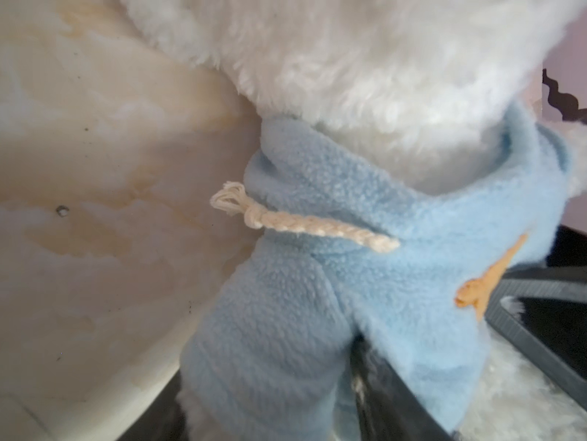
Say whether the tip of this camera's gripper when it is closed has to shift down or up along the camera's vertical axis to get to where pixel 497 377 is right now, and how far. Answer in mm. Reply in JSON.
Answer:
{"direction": "down", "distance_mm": 29}

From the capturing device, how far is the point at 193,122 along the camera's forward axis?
103mm

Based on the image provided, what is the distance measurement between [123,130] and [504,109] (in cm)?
12.7

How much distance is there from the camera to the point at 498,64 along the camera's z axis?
6.2 centimetres

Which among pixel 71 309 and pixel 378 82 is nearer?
pixel 378 82

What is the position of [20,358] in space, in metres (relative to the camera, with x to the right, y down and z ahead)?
(-0.090, 0.043, 0.079)

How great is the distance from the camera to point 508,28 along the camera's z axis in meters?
0.056

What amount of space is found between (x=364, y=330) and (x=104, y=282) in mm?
94

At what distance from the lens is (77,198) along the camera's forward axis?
0.273 feet

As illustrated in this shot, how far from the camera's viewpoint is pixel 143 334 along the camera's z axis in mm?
101

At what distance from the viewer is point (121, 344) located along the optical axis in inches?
3.80

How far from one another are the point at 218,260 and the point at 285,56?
85 millimetres

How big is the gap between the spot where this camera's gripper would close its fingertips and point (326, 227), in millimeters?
53

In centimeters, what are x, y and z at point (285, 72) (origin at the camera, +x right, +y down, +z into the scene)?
(-0.2, -4.0, 7.0)

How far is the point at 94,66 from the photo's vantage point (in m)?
0.082

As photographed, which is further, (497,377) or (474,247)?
(497,377)

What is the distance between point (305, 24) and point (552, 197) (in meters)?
0.099

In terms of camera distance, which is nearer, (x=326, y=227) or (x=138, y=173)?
(x=326, y=227)

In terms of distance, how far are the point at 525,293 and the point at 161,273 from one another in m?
0.161

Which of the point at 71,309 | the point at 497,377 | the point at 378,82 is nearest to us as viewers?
the point at 378,82

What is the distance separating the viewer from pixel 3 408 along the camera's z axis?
0.078 m

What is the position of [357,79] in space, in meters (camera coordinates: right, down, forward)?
(0.017, -0.034, 0.064)

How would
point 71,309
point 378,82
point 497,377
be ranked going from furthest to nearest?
point 497,377 → point 71,309 → point 378,82

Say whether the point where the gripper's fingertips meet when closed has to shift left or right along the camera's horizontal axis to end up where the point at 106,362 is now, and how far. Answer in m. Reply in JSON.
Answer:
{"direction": "left", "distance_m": 0.067}

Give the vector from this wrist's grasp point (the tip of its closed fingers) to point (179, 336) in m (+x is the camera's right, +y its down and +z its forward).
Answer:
(-0.046, 0.001, 0.014)

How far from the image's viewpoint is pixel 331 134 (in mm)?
74
